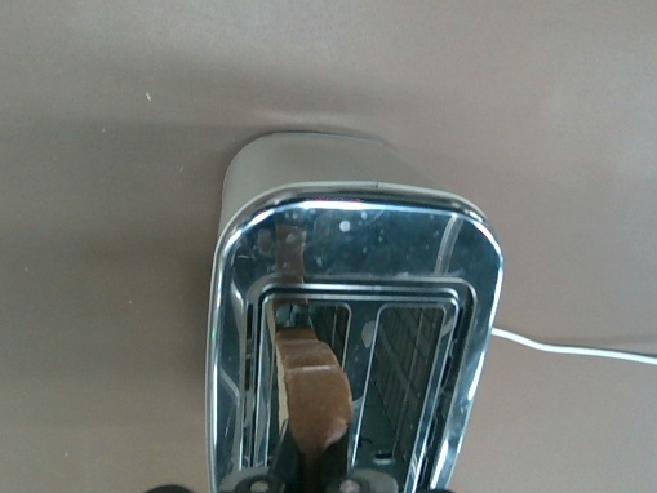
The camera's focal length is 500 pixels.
Can you tell how much farther the camera is from the surface at <612, 422> than from the surface at <103, 38>? (in m) Answer: It's 0.224 meters deeper.
need distance the surface at <621, 373> to the surface at <612, 422>
(in m) Answer: The distance is about 0.074 meters.
How far from the camera would you say the surface at <621, 373> is? (in m) Answer: Roughly 0.552 meters from the viewpoint.
What's the distance to the surface at <496, 337> from the camera position? (in m) Answer: 0.503 meters, roughly.
Which object, the surface at <248, 57> or the surface at <200, 482>, has more distance to the camera? Answer: It's the surface at <200, 482>.
Estimate the real-world distance between the surface at <103, 38> and the surface at <496, 337>. (in m) Answer: Straight line: 0.430 meters.
0.16 meters — is the surface at <284, 136> closer than that to the camera? Write 1 for yes and 0 for no. Answer: 0
